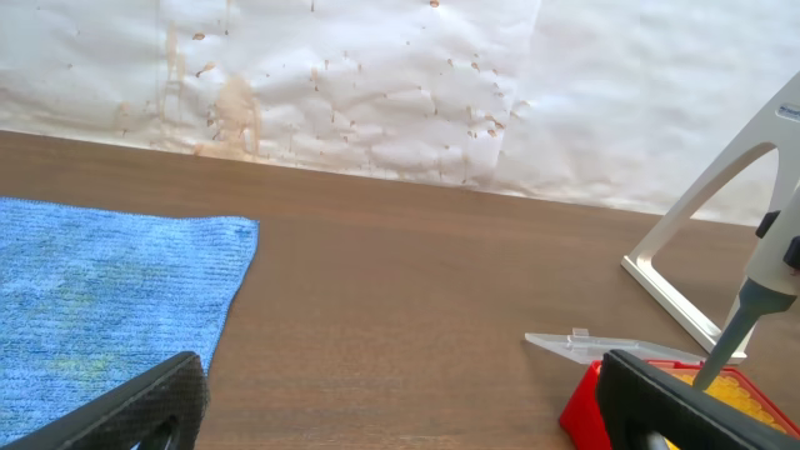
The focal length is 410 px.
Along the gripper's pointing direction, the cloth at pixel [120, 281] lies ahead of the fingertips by 194 mm.
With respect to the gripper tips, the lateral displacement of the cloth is 239 mm to the left.
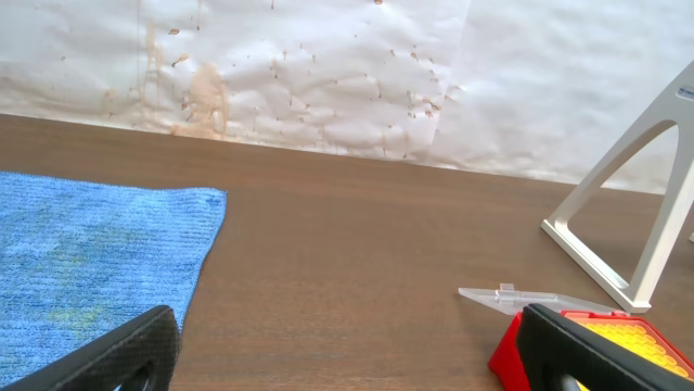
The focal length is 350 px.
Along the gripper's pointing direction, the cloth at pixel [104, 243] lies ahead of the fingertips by 195 mm.
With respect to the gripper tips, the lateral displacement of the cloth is 239 mm to the left.
